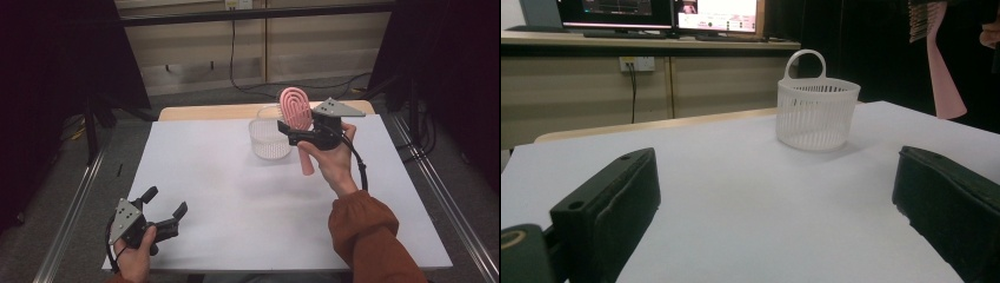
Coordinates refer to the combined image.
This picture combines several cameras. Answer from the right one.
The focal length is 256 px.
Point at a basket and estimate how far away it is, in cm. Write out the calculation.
Position in the image: (818, 111)
Opposite edges: (778, 92), (853, 111)
Size in the image = sqrt((853 - 778)^2 + (111 - 92)^2) = 77 px
True size ≈ 11.9 cm
Distance = focal length * true size / size in the image = 256 * 11.9 / 77 = 39.6 cm
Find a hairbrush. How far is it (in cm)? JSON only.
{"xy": [940, 65], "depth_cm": 30.3}
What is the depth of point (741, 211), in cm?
26.3
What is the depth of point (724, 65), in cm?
158.4
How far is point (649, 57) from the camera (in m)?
1.347
